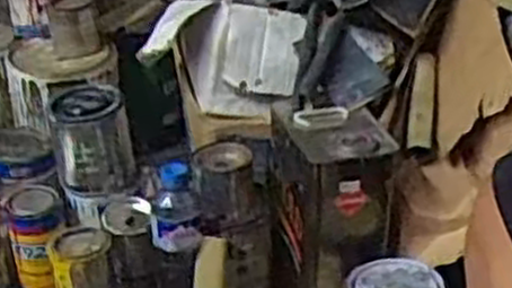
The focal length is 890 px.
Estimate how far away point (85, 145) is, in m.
1.096
